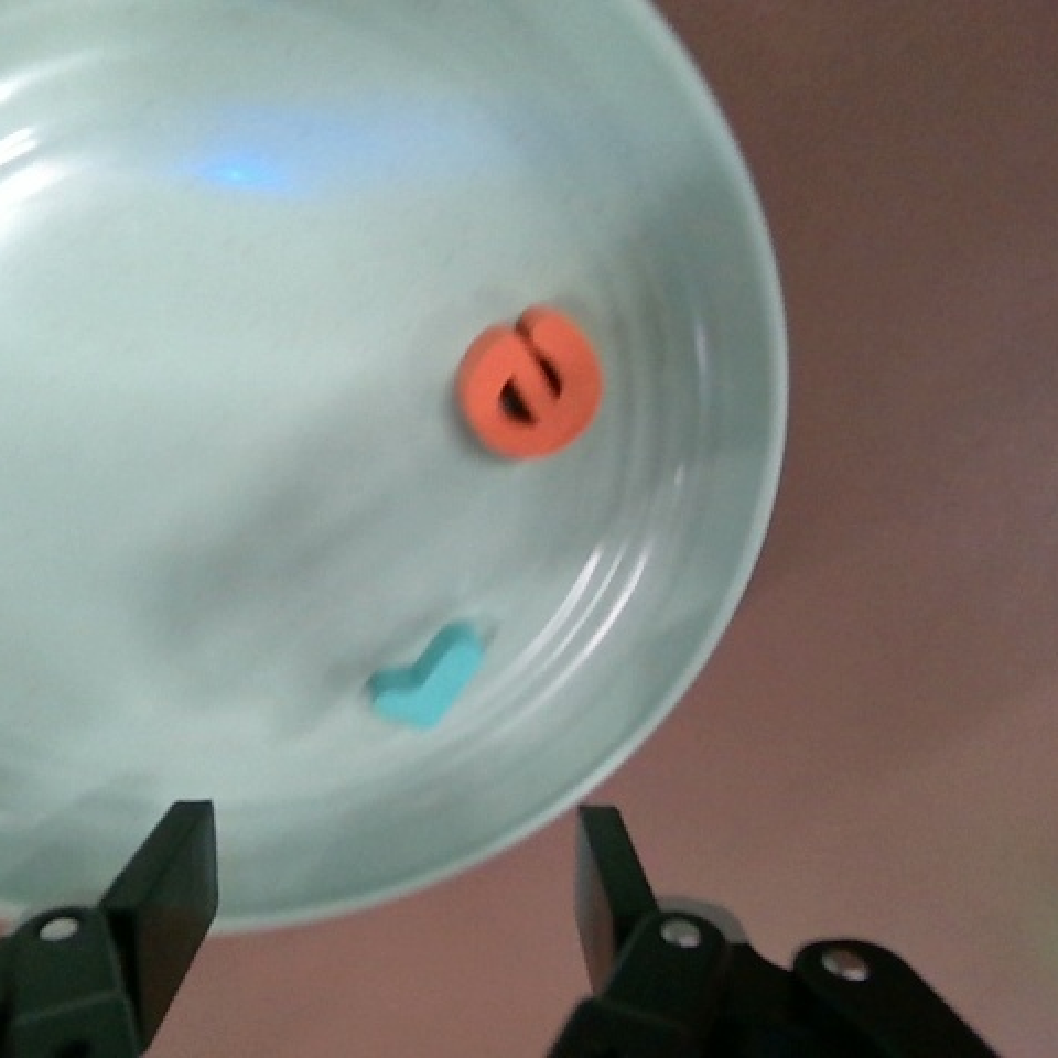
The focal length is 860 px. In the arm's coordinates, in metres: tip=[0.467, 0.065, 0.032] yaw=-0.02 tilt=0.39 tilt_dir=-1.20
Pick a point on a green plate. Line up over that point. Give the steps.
Green plate: at (9, 549)
Where the gripper would land: (385, 731)
Error right in the picture: about -0.068 m
Error up in the picture: about 0.053 m
Picture right, in the arm's axes = (cos(yaw), sin(yaw)) = (cos(-0.02), sin(-0.02)) = (1.000, -0.020)
Picture up, in the arm's axes = (-sin(yaw), cos(yaw)) = (0.020, 1.000)
Move = error right * picture right + error up * picture up = -0.068 * (1.000, -0.020) + 0.053 * (0.020, 1.000) = (-0.067, 0.054) m
Goal = tip + move = (0.467, 0.065) + (-0.067, 0.054) = (0.400, 0.119) m
Distance to move = sqrt((-0.067)^2 + 0.054^2) = 0.086 m
Already lined up (within 0.02 m)? 0.086 >= 0.02, so no
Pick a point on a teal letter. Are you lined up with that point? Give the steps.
Teal letter: at (426, 677)
Where the gripper would land: (385, 731)
Error right in the picture: about 0.010 m
Error up in the picture: about 0.016 m
Picture right, in the arm's axes = (cos(yaw), sin(yaw)) = (cos(-0.02), sin(-0.02)) = (1.000, -0.020)
Picture up, in the arm's axes = (-sin(yaw), cos(yaw)) = (0.020, 1.000)
Move = error right * picture right + error up * picture up = 0.010 * (1.000, -0.020) + 0.016 * (0.020, 1.000) = (0.010, 0.016) m
Goal = tip + move = (0.467, 0.065) + (0.010, 0.016) = (0.477, 0.081) m
Distance to move = sqrt(0.010^2 + 0.016^2) = 0.019 m
Lined up (within 0.02 m)? 0.019 < 0.02, so yes
